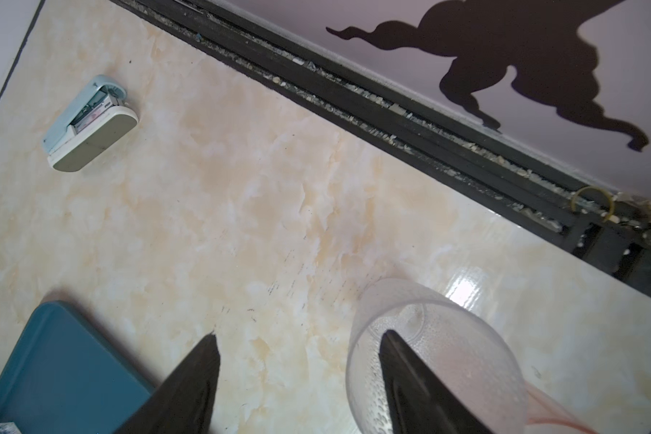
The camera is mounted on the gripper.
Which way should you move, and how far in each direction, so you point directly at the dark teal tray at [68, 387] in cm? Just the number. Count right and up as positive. -25.9, -19.9
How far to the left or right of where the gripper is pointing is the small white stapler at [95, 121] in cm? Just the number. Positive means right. -21.4
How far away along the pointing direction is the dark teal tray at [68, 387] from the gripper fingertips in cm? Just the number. 9.4
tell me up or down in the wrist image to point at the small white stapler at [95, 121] up
